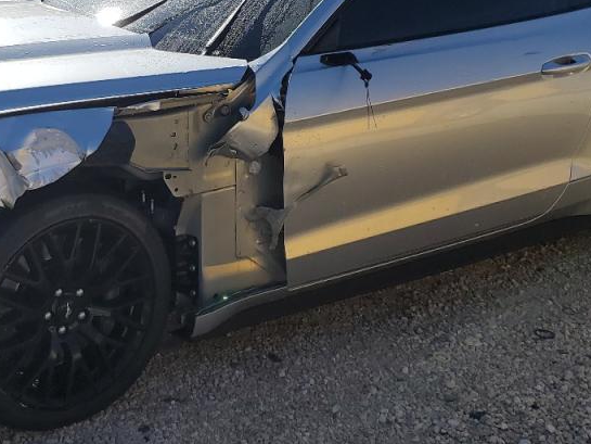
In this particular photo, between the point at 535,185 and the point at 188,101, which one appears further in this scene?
the point at 535,185

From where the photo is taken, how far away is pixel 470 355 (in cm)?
422

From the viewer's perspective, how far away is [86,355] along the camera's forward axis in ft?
11.4

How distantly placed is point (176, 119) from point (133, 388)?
99 centimetres

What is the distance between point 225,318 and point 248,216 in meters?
0.35

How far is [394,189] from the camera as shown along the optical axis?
4.00 metres

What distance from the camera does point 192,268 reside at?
3644 millimetres

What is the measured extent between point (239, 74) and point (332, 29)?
0.46 meters

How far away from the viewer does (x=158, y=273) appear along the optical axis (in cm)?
351

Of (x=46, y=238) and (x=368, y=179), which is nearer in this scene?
(x=46, y=238)

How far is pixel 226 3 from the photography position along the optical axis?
3968 millimetres

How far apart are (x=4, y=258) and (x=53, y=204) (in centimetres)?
22

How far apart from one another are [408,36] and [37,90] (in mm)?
1442

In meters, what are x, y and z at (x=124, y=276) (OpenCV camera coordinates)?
(-0.54, 0.17, 3.46)

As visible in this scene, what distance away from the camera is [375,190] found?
12.9 feet

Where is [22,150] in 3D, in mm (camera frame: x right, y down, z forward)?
(-775, -203, 3099)

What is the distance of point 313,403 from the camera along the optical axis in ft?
12.5

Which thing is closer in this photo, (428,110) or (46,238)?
(46,238)

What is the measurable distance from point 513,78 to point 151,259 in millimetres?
1625

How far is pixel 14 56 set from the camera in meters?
3.57

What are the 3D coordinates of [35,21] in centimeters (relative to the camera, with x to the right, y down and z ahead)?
(-98, -76, 411)
